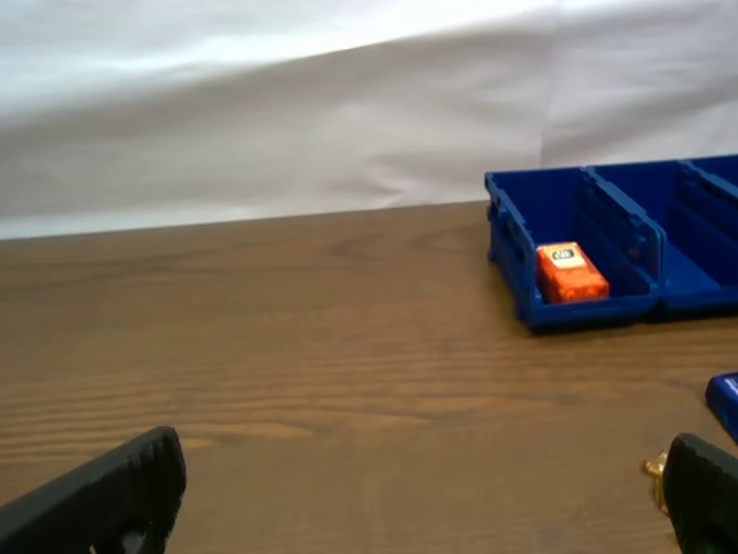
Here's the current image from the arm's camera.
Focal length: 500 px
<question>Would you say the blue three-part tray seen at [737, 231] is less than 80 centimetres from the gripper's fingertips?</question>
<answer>Yes.</answer>
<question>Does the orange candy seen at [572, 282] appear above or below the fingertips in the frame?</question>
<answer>Above.</answer>
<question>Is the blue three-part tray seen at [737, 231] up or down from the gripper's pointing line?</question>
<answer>Down.</answer>
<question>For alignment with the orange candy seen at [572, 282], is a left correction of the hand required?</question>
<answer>No.</answer>
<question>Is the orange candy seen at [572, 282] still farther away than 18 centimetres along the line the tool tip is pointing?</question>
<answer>Yes.</answer>
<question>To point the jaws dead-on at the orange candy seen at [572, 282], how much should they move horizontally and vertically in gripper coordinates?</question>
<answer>Right 10.4 centimetres, down 9.9 centimetres.</answer>
